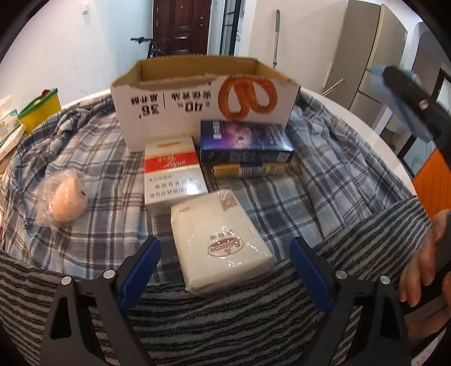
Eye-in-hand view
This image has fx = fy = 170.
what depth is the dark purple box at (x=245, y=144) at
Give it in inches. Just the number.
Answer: 6.4
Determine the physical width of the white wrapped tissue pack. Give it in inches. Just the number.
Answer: 2.2
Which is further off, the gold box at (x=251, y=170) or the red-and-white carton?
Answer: gold box
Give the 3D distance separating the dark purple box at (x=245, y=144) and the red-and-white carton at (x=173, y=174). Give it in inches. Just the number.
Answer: 2.9
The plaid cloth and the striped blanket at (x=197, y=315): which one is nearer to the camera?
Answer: striped blanket
